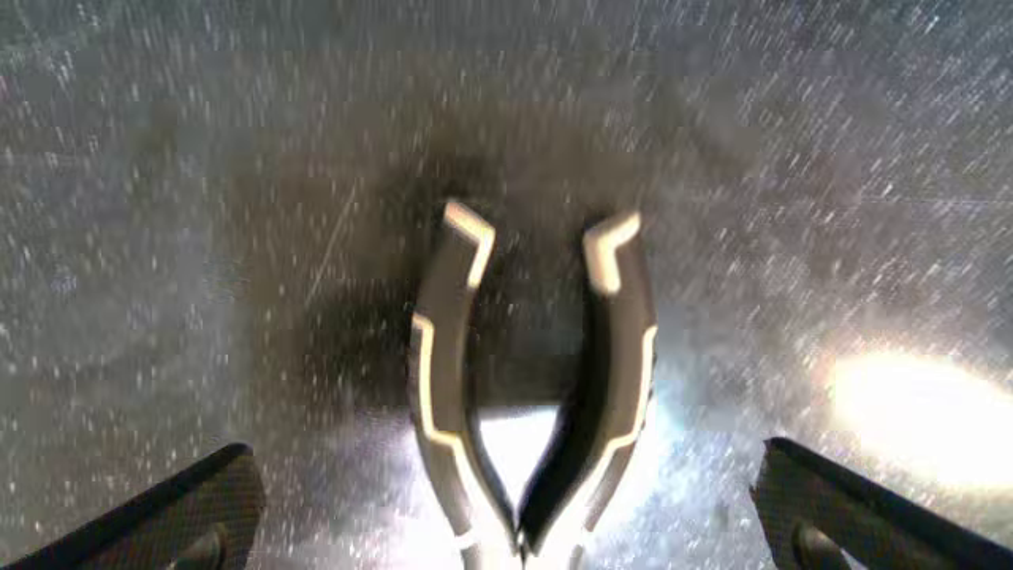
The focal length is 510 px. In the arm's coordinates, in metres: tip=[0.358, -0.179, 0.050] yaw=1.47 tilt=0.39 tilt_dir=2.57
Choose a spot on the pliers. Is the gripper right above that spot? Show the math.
Pliers: pixel (447, 357)
Spot straight below the gripper: (480, 408)
Error right in the image ~ -0.009 m
Error up in the image ~ 0.019 m
Image right, in the arm's axes = (cos(yaw), sin(yaw)) = (cos(1.47), sin(1.47)) = (0.101, 0.995)
Image up, in the arm's axes = (-sin(yaw), cos(yaw)) = (-0.995, 0.101)
Move = error right * image right + error up * image up = -0.009 * (0.101, 0.995) + 0.019 * (-0.995, 0.101) = (-0.020, -0.007) m
Goal = tip + move = (0.358, -0.179) + (-0.020, -0.007) = (0.338, -0.186) m
Length of the move = sqrt((-0.020)**2 + (-0.007)**2) = 0.021 m
Lined up (within 0.02 m)? 0.021 >= 0.02, so no
